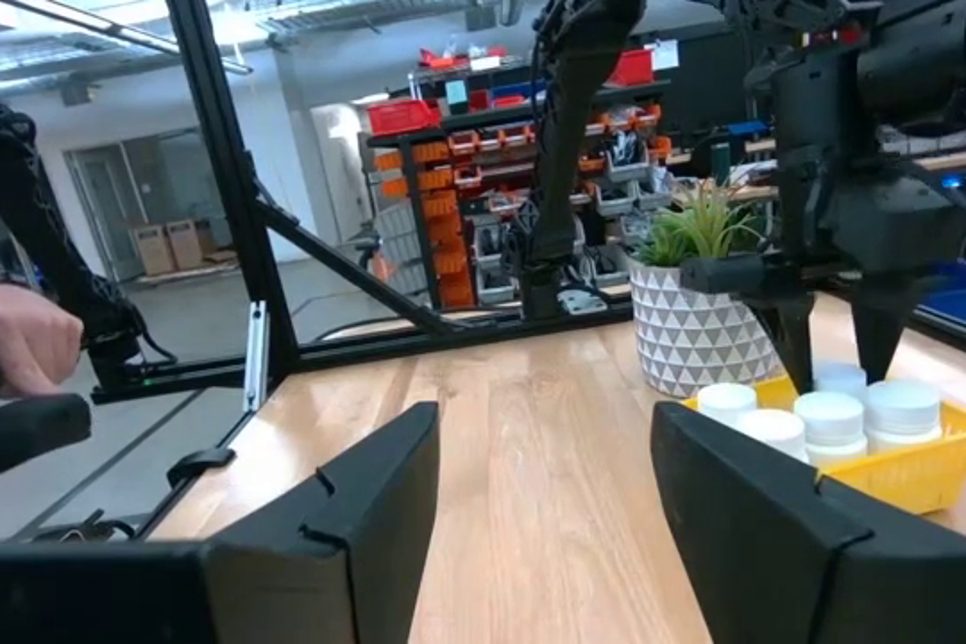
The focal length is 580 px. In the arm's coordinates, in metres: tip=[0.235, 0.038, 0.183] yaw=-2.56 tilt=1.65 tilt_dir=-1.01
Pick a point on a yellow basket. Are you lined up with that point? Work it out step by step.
Yellow basket: pixel (911, 476)
Going straight down, the gripper lands: below the picture
Error right in the picture ≈ 0.199 m
Error up in the picture ≈ 0.182 m
Picture right, in the arm's axes = (cos(yaw), sin(yaw)) = (cos(-2.56), sin(-2.56)) = (-0.836, -0.549)
Picture up, in the arm's axes = (-sin(yaw), cos(yaw)) = (0.549, -0.836)
Move = error right * picture right + error up * picture up = 0.199 * (-0.836, -0.549) + 0.182 * (0.549, -0.836) = (-0.066, -0.261) m
Goal = tip + move = (0.235, 0.038) + (-0.066, -0.261) = (0.169, -0.223) m
Length of the move = sqrt((-0.066)^2 + (-0.261)^2) = 0.269 m
Lined up (within 0.02 m)? 0.269 >= 0.02, so no
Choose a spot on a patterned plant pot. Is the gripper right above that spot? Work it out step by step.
Patterned plant pot: pixel (705, 347)
Going straight down, the gripper lands: below the picture
Error right in the picture ≈ 0.157 m
Error up in the picture ≈ 0.385 m
Picture right, in the arm's axes = (cos(yaw), sin(yaw)) = (cos(-2.56), sin(-2.56)) = (-0.836, -0.549)
Picture up, in the arm's axes = (-sin(yaw), cos(yaw)) = (0.549, -0.836)
Move = error right * picture right + error up * picture up = 0.157 * (-0.836, -0.549) + 0.385 * (0.549, -0.836) = (0.080, -0.408) m
Goal = tip + move = (0.235, 0.038) + (0.080, -0.408) = (0.315, -0.370) m
Length of the move = sqrt(0.080^2 + (-0.408)^2) = 0.416 m
Lined up (within 0.02 m)? 0.416 >= 0.02, so no
